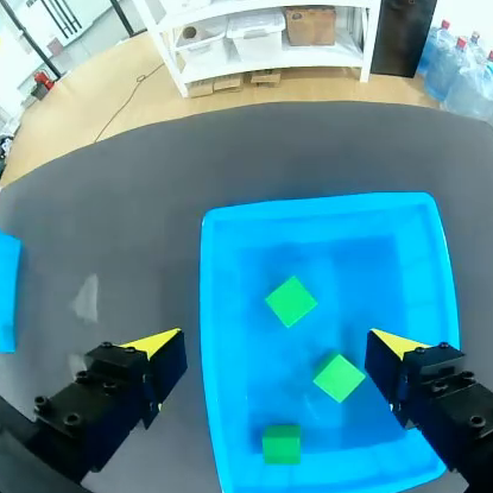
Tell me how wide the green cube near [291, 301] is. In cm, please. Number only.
3
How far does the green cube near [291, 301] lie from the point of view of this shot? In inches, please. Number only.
7
